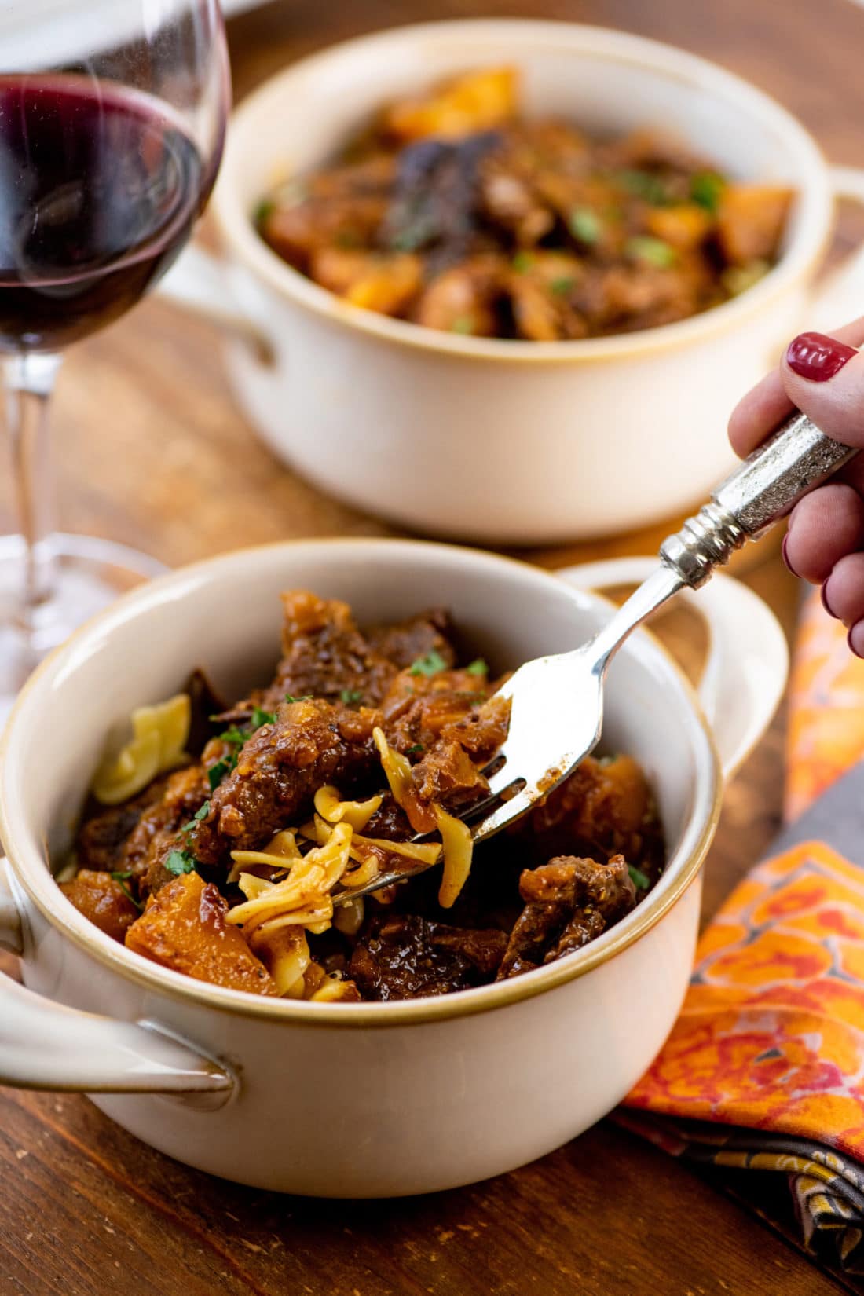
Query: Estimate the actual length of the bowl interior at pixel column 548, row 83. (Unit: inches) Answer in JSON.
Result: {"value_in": 5.7}
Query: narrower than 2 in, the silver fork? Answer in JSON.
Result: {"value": true}
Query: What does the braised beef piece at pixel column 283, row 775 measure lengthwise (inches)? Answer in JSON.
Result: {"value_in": 1.5}
